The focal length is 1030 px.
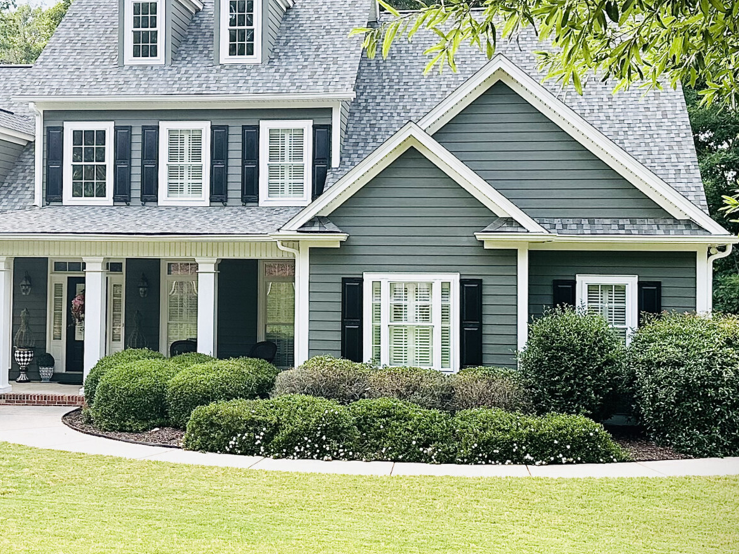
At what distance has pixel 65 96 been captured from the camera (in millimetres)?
20260

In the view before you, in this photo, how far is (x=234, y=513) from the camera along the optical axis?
10170 mm

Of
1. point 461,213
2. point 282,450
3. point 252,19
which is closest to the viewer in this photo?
point 282,450

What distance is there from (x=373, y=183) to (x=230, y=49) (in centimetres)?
546

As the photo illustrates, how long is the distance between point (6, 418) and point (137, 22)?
341 inches

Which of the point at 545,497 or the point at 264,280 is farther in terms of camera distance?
the point at 264,280

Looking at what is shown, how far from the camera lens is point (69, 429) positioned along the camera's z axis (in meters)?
16.2

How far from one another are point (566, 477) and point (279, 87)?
10476 millimetres

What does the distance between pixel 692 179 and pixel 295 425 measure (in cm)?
902

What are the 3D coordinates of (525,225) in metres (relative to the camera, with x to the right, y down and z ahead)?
(2.53, -0.84, 17.01)

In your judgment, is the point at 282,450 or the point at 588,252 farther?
the point at 588,252

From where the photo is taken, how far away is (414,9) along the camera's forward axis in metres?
27.6

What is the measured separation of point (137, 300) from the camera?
73.7 ft

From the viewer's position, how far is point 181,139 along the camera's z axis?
20578mm

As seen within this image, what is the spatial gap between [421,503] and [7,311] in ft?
40.3

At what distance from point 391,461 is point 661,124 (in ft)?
32.0

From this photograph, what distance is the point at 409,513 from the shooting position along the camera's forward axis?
10.4 metres

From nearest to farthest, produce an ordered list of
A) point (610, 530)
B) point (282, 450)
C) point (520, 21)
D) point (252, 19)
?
1. point (520, 21)
2. point (610, 530)
3. point (282, 450)
4. point (252, 19)

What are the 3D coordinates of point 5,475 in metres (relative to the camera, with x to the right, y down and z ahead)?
(-4.28, 2.34, 11.97)

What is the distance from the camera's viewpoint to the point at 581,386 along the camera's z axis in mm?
15657

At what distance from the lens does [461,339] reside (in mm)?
17381

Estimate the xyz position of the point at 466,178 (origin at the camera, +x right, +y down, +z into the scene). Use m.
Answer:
(1.59, -1.63, 17.21)

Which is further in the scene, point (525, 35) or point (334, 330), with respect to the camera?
point (525, 35)
